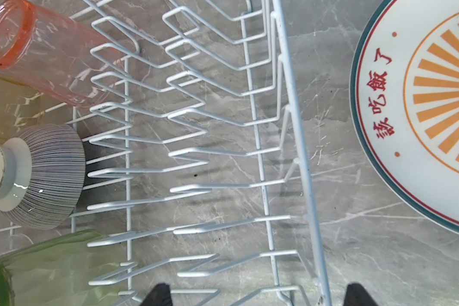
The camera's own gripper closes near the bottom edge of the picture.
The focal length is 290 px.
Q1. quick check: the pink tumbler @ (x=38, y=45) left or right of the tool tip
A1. left

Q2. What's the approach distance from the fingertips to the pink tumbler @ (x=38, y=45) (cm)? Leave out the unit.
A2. 20.2

